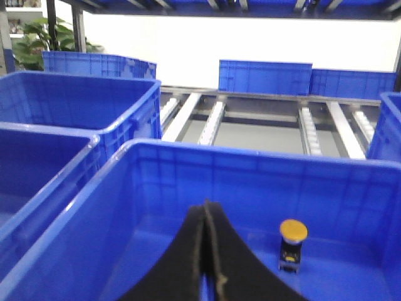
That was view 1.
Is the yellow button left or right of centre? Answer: right
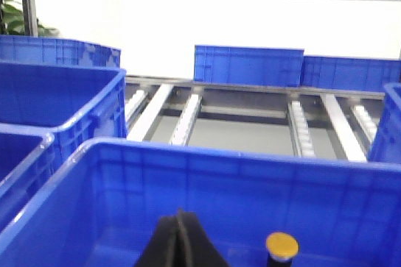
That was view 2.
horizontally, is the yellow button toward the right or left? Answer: right
